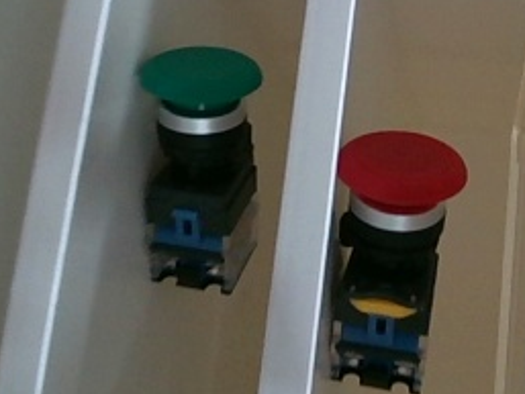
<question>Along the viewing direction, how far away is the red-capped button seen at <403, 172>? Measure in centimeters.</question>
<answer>Approximately 22.5 cm</answer>
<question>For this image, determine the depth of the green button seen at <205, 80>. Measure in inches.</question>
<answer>Approximately 9.6 in</answer>
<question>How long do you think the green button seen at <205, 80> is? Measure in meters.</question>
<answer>Approximately 0.036 m</answer>
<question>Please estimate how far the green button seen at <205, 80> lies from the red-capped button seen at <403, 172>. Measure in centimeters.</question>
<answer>Approximately 6.8 cm</answer>
